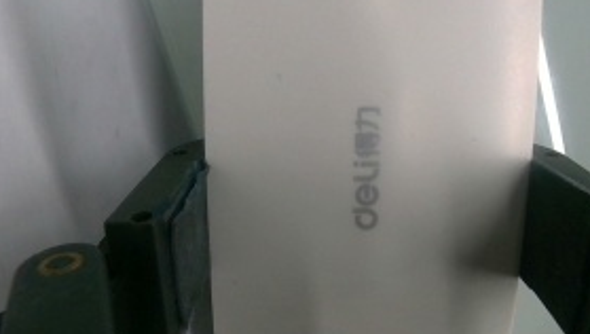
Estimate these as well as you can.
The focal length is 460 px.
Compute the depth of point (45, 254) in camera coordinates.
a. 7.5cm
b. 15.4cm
a.
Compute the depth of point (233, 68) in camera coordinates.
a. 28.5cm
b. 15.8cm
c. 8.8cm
c.
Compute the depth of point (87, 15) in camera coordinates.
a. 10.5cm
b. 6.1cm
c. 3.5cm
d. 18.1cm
a.
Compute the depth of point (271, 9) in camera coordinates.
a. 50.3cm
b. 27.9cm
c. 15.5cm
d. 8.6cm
d.
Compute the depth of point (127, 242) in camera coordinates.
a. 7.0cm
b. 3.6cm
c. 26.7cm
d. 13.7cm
a.
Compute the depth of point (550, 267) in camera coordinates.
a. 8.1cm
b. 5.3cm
a.
